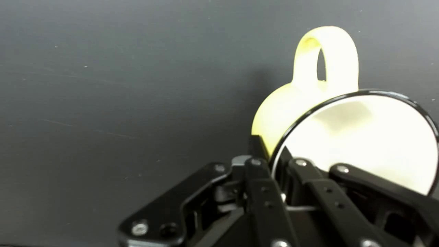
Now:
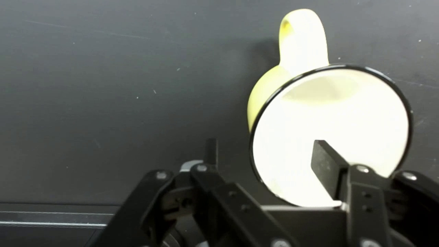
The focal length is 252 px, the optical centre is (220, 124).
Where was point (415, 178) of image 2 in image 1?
on the gripper
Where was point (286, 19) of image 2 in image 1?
moved
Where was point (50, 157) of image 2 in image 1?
[55, 215]
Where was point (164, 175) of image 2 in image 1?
on the gripper
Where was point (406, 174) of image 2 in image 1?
on the gripper
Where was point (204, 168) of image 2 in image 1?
on the gripper
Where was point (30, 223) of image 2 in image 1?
out of view
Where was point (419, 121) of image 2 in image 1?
hidden
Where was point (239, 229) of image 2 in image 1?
on the gripper
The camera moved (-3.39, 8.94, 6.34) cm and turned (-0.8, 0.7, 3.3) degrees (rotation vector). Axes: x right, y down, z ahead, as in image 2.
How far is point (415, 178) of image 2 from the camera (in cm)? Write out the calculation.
In image 1: it moves with the camera, so can't triangulate
Estimated depth ≈ 11.3 cm
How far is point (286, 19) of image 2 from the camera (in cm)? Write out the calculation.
In image 1: it moved, so can't triangulate
Estimated depth ≈ 19.8 cm
